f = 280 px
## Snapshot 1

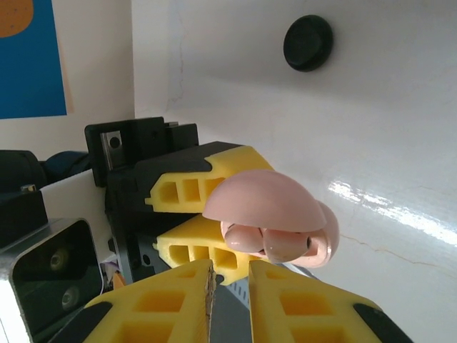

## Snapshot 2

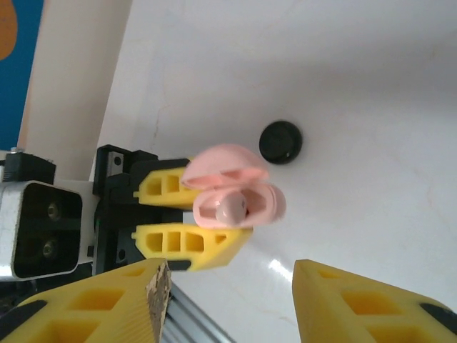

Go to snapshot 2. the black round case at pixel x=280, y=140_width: 46 mm
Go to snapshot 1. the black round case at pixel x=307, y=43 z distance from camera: 254 mm
